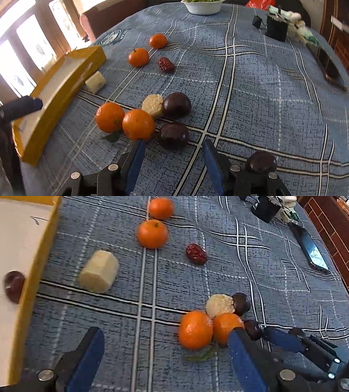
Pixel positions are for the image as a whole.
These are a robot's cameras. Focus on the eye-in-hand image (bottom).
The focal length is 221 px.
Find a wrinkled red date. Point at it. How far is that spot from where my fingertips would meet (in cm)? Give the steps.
Where the fingertips would meet: pixel (166, 329), depth ≈ 13.1 cm
Wrinkled red date: pixel (197, 254), depth ≈ 27.9 cm
Ahead = object depth − fingertip depth = 27.9 − 13.1 = 14.8 cm
Right of the fingertips ≈ 3.8 cm
Down from the fingertips ≈ -5.8 cm
Distance = √(ahead² + right² + down²) = √(14.8² + 3.8² + (-5.8)²) = 16.3 cm
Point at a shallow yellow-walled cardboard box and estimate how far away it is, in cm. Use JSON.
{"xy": [38, 260], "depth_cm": 16.5}
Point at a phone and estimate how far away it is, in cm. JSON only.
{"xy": [313, 253], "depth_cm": 44.7}
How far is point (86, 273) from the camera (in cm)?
19.3
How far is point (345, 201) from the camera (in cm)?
96.3
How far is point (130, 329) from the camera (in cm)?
20.1
